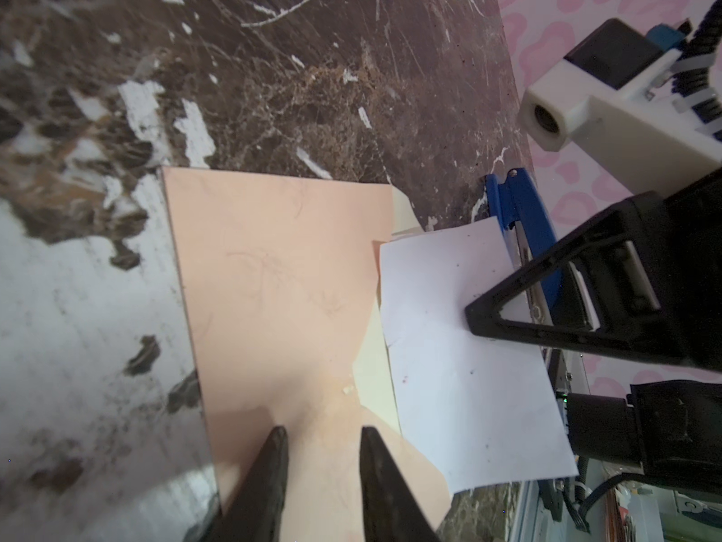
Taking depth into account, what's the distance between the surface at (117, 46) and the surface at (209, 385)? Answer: 0.089 m
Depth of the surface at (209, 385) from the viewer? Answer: 0.080 m
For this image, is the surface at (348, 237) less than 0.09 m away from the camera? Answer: nope
